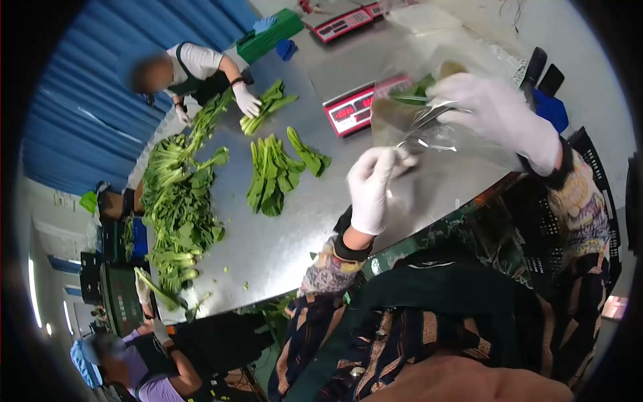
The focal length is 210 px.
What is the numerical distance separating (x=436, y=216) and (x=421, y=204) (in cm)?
5.3

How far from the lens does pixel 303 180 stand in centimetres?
66.4

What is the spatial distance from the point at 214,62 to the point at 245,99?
1.010 ft

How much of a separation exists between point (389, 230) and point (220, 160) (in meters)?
0.80

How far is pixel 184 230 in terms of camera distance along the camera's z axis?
790 millimetres

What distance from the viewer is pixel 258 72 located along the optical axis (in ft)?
4.03

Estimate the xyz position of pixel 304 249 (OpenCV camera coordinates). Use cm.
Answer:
(-6.9, 13.7, 61.0)

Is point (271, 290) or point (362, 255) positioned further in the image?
point (271, 290)

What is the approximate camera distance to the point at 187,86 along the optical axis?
34.15 inches

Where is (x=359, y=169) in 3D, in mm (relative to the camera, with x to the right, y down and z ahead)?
(40, -43, 253)

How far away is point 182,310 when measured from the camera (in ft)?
2.58

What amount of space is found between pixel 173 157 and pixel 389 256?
1.55 metres

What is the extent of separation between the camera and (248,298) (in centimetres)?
65.1

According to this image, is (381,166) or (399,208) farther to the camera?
(399,208)

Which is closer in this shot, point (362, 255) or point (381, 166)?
point (381, 166)

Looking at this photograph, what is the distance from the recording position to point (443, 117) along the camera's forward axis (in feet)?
0.64

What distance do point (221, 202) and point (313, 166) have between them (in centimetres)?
46.4

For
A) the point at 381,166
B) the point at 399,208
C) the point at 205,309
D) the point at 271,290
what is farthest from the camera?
the point at 205,309

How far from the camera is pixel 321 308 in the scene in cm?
28.8

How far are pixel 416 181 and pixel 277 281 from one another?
20.39 inches

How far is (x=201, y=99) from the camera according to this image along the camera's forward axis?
1.00m

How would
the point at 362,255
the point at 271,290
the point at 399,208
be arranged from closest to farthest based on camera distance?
1. the point at 362,255
2. the point at 399,208
3. the point at 271,290

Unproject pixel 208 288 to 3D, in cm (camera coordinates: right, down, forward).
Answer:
(-52.9, 37.5, 74.2)
